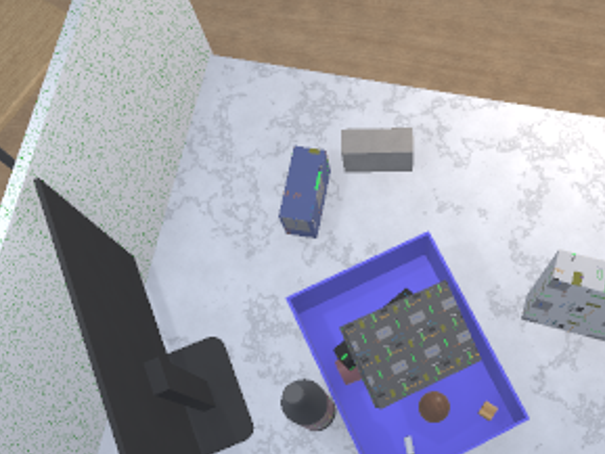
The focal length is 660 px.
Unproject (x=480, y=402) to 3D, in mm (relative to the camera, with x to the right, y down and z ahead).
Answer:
(345, 342, 1238)

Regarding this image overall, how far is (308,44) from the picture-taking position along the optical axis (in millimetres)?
2412

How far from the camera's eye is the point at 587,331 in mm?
1224

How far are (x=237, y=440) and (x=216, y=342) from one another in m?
0.200

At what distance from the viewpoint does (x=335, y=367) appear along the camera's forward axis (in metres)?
1.304

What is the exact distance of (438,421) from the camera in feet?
3.936

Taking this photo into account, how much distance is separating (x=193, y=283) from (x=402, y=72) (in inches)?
49.46

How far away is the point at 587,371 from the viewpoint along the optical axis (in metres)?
1.232

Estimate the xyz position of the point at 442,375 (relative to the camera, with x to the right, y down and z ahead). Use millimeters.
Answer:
(245, 262, 1134)

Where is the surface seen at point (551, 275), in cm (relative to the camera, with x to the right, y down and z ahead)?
(40.7, 7.6, 104.4)

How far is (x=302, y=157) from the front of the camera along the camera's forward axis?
1375mm

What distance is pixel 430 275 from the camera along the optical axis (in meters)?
1.346

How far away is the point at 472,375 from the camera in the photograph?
4.131 ft

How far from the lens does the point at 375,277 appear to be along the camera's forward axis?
1357mm
